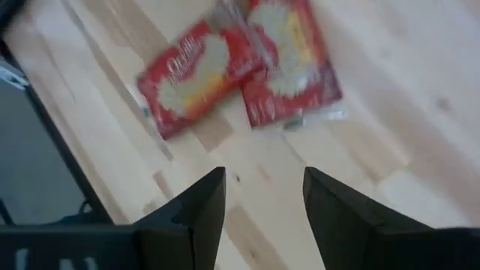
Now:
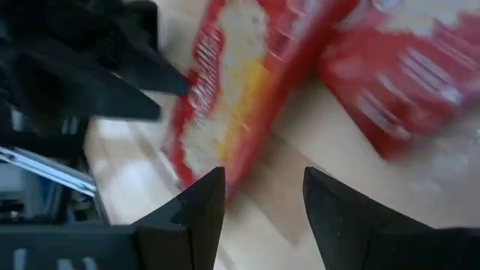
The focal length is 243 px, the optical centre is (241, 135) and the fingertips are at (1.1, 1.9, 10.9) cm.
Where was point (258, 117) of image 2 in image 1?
[210, 95]
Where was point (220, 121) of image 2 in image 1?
[187, 87]
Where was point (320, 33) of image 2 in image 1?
[248, 76]
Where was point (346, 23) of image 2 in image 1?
[257, 75]
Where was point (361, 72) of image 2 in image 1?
[256, 95]
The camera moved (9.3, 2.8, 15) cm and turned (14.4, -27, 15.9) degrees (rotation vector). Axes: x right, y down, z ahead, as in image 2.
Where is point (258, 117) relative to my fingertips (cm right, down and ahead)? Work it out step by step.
In image 1: (210, 95)
Lens distortion: small
Without the rotation = (210, 95) rotated by (-14.4, 27, -15.9) degrees = (325, 150)
Parallax in x = 325 - 258 = 67 px
Pixels from centre = 325 - 241 = 84 px
Depth = (focal length * move right - pixels from centre * move ahead) / parallax = (243 * 9.3 - 84 * 15) / 67 = (2259.9 - 1260) / 67 = 999.9 / 67 = 14.9 cm
Right of the camera = (x - centre x) * depth / focal length = (258 - 241) * 14.9 / 243 = 1.0 cm
Down from the camera = (y - centre y) * depth / focal length = (117 - 135) * 14.9 / 243 = -1.1 cm
From the fingertips = (right, down, depth) - fingertips = (1.0, -1.1, 14.9) - (1.1, 1.9, 10.9) = (-0.1, -3.0, 4.0) cm
Between the fingers? no
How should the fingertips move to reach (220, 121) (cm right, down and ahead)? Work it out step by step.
In image 1: (187, 87)
Lens distortion: small
Without the rotation = (187, 87) rotated by (-14.4, 27, -15.9) degrees = (300, 149)
Parallax in x = 300 - 220 = 80 px
Pixels from centre = 300 - 241 = 59 px
Depth = (focal length * move right - pixels from centre * move ahead) / parallax = (243 * 9.3 - 59 * 15) / 80 = (2259.9 - 885) / 80 = 1374.9 / 80 = 17.2 cm
Right of the camera = (x - centre x) * depth / focal length = (220 - 241) * 17.2 / 243 = -1.5 cm
Down from the camera = (y - centre y) * depth / focal length = (121 - 135) * 17.2 / 243 = -1.0 cm
From the fingertips = (right, down, depth) - fingertips = (-1.5, -1.0, 17.2) - (1.1, 1.9, 10.9) = (-2.6, -2.9, 6.3) cm
Between the fingers? no
